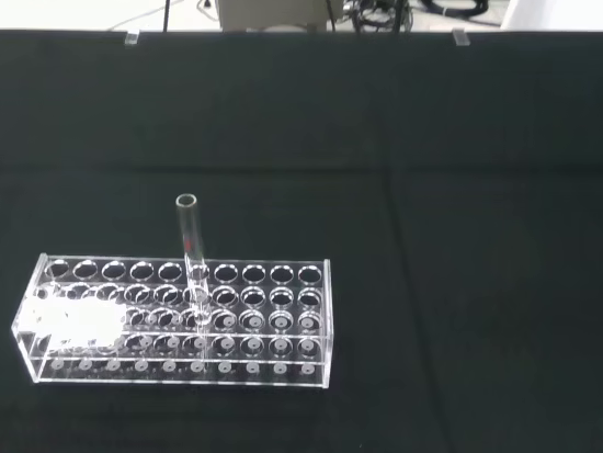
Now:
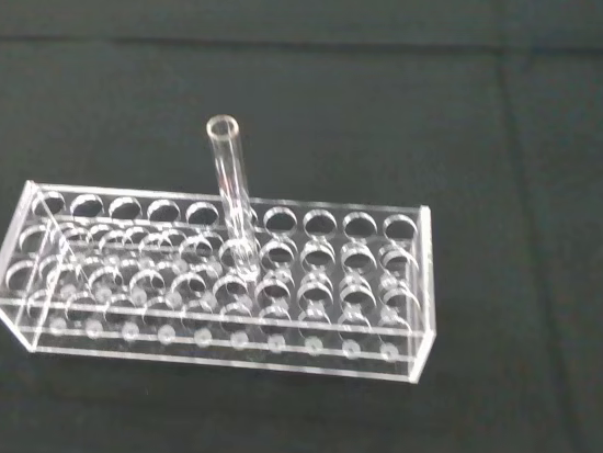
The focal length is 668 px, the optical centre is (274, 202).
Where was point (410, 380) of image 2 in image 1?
[323, 386]
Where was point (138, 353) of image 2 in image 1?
[119, 378]
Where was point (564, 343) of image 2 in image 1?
[433, 360]
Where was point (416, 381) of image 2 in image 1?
[326, 386]
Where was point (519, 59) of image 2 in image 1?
[398, 174]
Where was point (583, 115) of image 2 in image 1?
[444, 210]
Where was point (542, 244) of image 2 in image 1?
[416, 295]
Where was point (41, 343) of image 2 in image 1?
[44, 374]
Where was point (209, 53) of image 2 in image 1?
[170, 173]
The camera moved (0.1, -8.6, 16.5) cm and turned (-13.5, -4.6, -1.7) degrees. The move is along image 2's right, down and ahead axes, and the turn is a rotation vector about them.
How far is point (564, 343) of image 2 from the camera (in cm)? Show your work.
In image 1: (433, 360)
Lens distortion: small
Corrected for the turn = (433, 360) rotated by (13.5, 4.6, 1.7) degrees = (483, 207)
Shift in y = 207 - 343 = -136 px
Pixels from centre = 207 - 202 = 5 px
Depth = (focal length · move down - pixels from centre · move ahead) / shift = (668 · (-8.6) - 5 · 16.5) / (-136) = (-5744.8 - 82.5) / (-136) = -5827.3 / (-136) = 42.8 cm
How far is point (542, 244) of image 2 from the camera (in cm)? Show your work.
In image 1: (416, 295)
Lens distortion: small
Corrected for the turn = (416, 295) rotated by (13.5, 4.6, 1.7) degrees = (472, 142)
Shift in y = 142 - 244 = -102 px
Pixels from centre = 142 - 202 = -60 px
Depth = (focal length · move down - pixels from centre · move ahead) / shift = (668 · (-8.6) - (-60) · 16.5) / (-102) = (-5744.8 - (-990)) / (-102) = -4754.8 / (-102) = 46.6 cm
